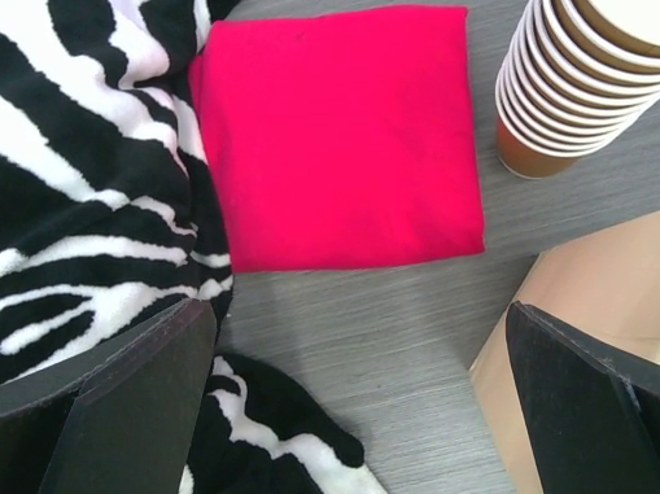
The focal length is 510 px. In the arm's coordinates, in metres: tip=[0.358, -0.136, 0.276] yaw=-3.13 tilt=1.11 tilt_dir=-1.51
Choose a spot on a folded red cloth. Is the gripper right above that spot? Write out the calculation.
Folded red cloth: pixel (344, 134)
Going straight down, the gripper lands at: (393, 352)
Gap right in the image ≈ -0.037 m
Gap up in the image ≈ 0.171 m
Image right, in the arm's axes = (cos(yaw), sin(yaw)) = (cos(-3.13), sin(-3.13)) = (-1.000, -0.012)
Image up, in the arm's axes = (-sin(yaw), cos(yaw)) = (0.012, -1.000)
Move = gap right * image right + gap up * image up = -0.037 * (-1.000, -0.012) + 0.171 * (0.012, -1.000) = (0.039, -0.171) m
Goal = tip + move = (0.358, -0.136) + (0.039, -0.171) = (0.397, -0.307) m
Distance to move = sqrt(0.039^2 + (-0.171)^2) = 0.175 m
Lined up (within 0.02 m)? 0.175 >= 0.02, so no
